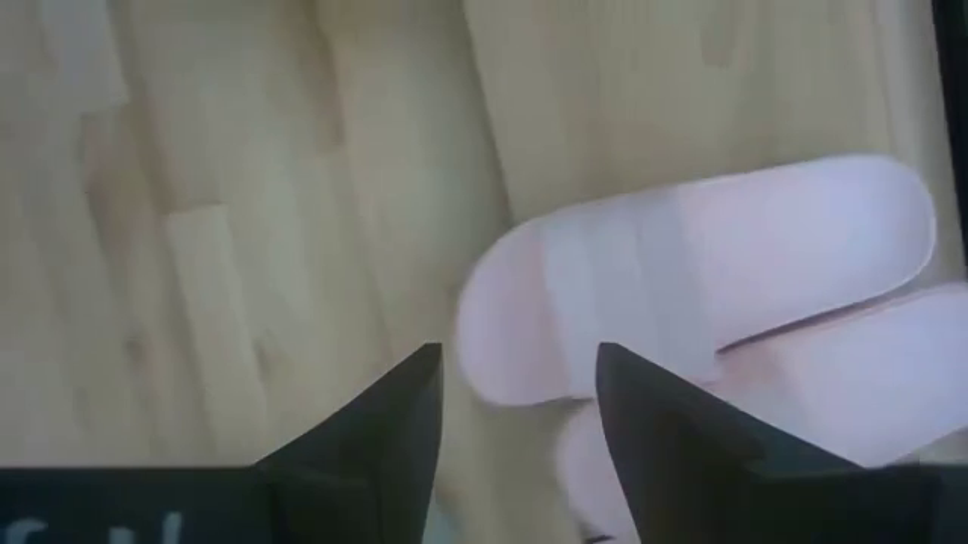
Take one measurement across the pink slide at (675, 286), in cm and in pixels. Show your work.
True size ≈ 24.6 cm
Endpoints: (457, 327), (933, 238)
Size in the image = √((933 - 457)² + (327 - 238)²) = 484 px
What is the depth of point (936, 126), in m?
0.309
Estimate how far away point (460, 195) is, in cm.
32.7
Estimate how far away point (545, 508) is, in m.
0.340
